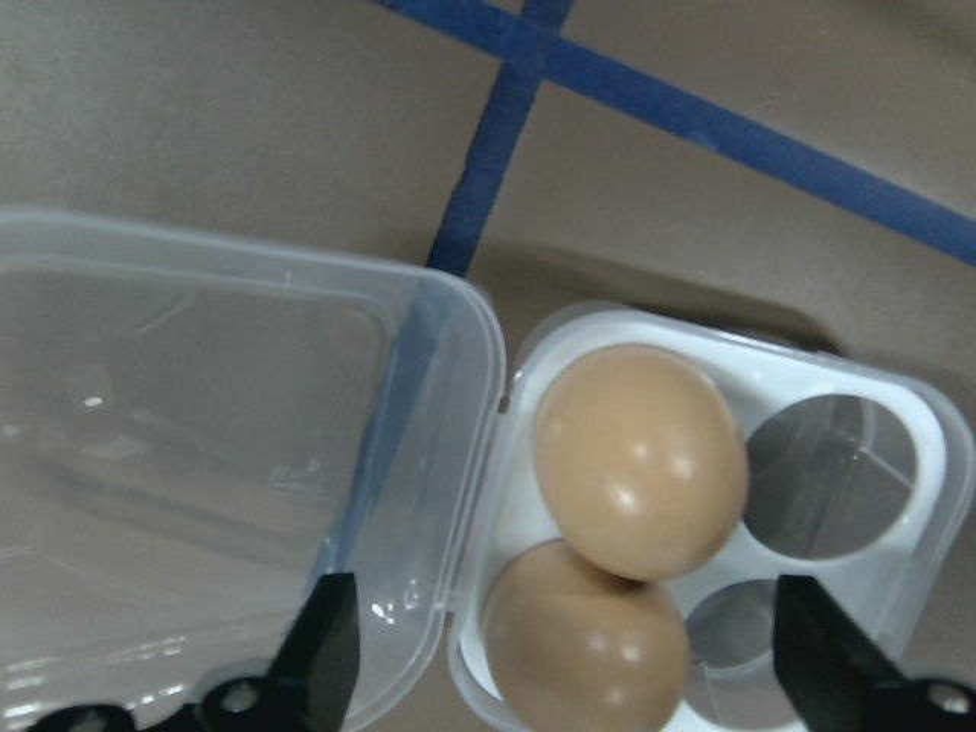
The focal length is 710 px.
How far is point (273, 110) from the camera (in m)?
0.17
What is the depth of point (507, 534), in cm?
15.3
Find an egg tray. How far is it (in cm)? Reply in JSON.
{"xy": [882, 578], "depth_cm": 16.5}
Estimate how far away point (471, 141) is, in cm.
16.8
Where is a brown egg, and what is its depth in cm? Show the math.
Position in the image: (642, 465)
Opposite edges: (590, 354), (690, 569)
Size in the image = √((690 - 590)² + (569 - 354)²) = 237 px
Physical size ≈ 4.4 cm
Depth = focal length · physical size / size in the image = 710 · 4.4 / 237 = 13.2 cm
